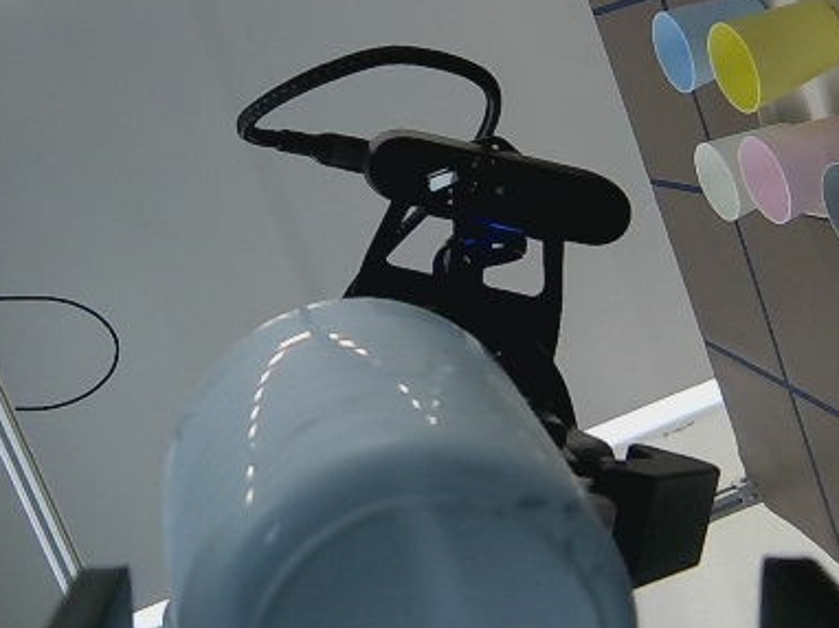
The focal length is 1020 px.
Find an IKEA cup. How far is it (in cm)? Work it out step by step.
Location: (763, 53)
Opposite edges: (760, 12), (797, 87)
Span in the image = √((797 - 760)² + (87 - 12)²) = 84 px
True span ≈ 6.5 cm
Distance = focal length · true span / span in the image = 1020 · 6.5 / 84 = 78.9 cm
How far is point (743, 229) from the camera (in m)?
1.130
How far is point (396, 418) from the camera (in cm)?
18.0
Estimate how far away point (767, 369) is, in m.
1.220
